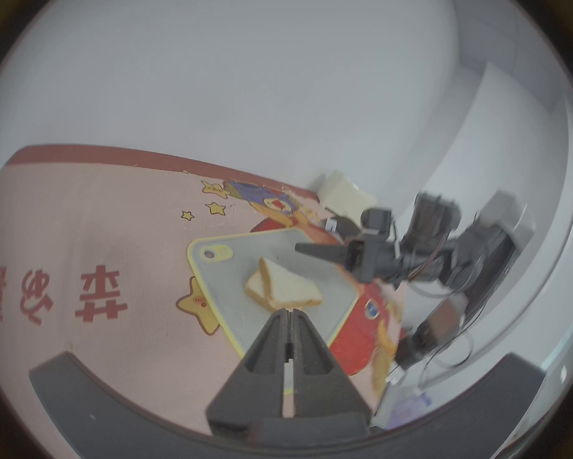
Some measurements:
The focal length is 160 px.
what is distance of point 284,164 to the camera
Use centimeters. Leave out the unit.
57.1
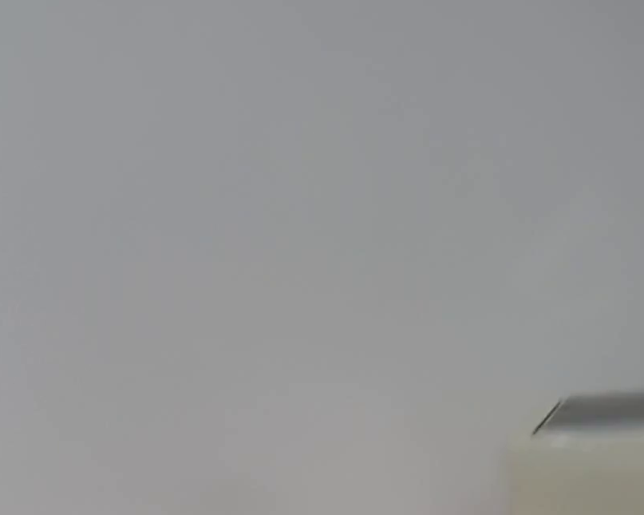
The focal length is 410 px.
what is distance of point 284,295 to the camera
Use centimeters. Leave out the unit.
57.8
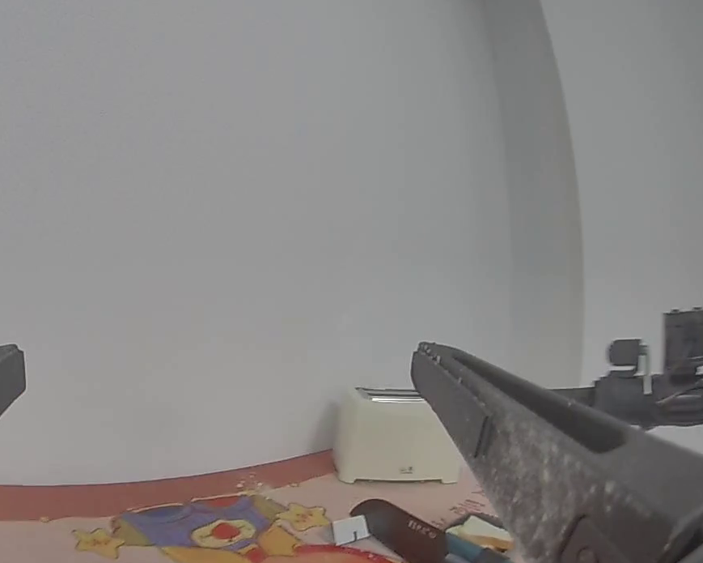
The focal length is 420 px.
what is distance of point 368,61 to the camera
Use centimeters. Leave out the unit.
109.2
